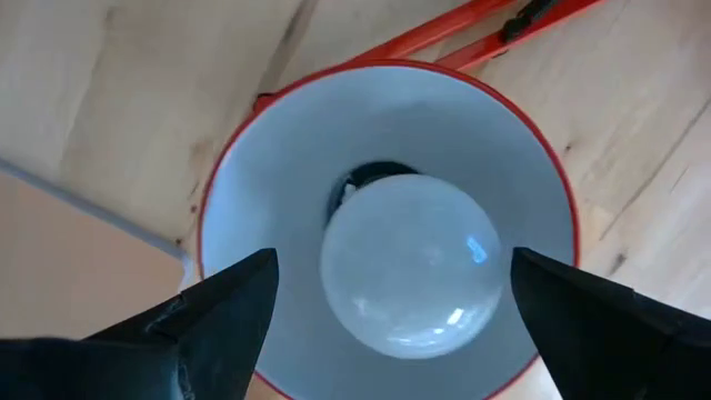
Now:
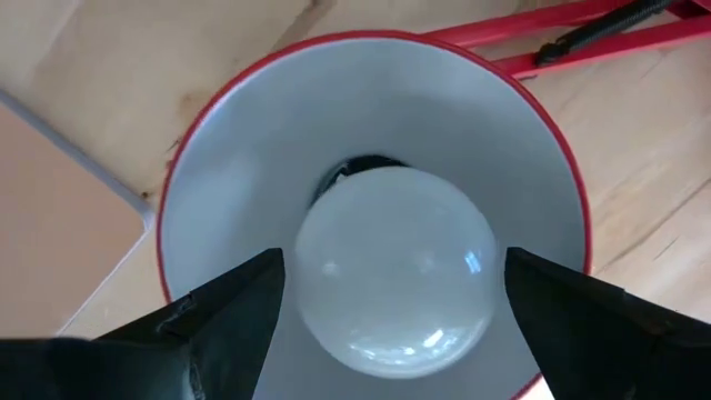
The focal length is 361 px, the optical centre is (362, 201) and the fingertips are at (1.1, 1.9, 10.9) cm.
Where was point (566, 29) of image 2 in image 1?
[523, 3]
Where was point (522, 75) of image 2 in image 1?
[494, 53]
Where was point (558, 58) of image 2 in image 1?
[522, 31]
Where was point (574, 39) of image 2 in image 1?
[533, 10]
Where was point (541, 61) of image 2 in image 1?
[508, 37]
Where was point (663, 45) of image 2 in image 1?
out of view
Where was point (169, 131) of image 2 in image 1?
[186, 179]
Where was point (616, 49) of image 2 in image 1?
[577, 7]
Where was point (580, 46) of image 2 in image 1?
[541, 13]
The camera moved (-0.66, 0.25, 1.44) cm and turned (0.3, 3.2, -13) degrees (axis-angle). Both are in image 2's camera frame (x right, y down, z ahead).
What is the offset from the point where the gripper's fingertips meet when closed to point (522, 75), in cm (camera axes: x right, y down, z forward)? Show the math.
In image 1: (494, 53)
Lens distortion: small
With the camera's turn undone = (494, 53) rotated by (-0.3, -3.2, 13) degrees = (500, 89)
Disparity in x = 500 - 522 = -22 px
Pixels from centre = 500 - 362 = 138 px
Depth = (focal length · move right - pixels from centre · move ahead) / disparity = (361 · (-0.66) - 138 · 1.44) / (-22) = (-238.26 - 198.72) / (-22) = -436.98 / (-22) = 19.9 cm
Right of the camera = (x - centre x) · depth / focal length = (522 - 362) · 19.9 / 361 = 8.8 cm
Down from the camera = (y - centre y) · depth / focal length = (75 - 201) · 19.9 / 361 = -6.9 cm
From the fingertips = (right, down, depth) - fingertips = (8.8, -6.9, 19.9) - (1.1, 1.9, 10.9) = (7.7, -8.8, 9.0) cm
Is that point where the fingertips would close? no
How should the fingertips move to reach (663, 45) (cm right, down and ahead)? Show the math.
In image 1: out of view, so can't triangulate
Estimated depth ≈ 20.8 cm
Right of the camera ≈ 17.6 cm
Down from the camera ≈ -9.1 cm
From the fingertips = (right, down, depth) - fingertips = (17.6, -9.1, 20.8) - (1.1, 1.9, 10.9) = (16.5, -11.0, 9.9) cm
Is that point where the fingertips would close? no
